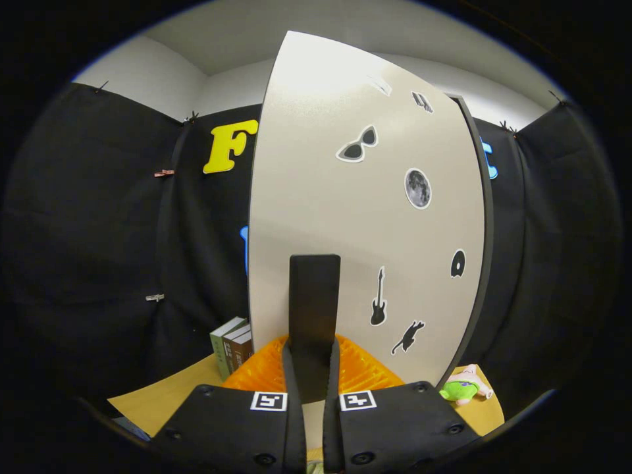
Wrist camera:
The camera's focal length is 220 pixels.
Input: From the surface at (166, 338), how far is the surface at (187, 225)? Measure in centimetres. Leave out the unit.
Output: 70.3
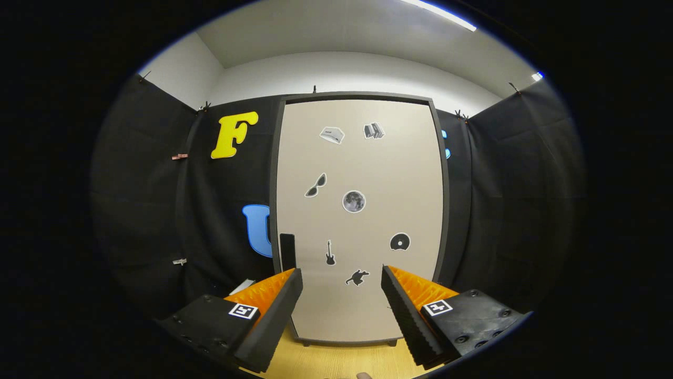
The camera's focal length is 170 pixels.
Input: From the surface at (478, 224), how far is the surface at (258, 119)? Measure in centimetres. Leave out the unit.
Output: 147.1
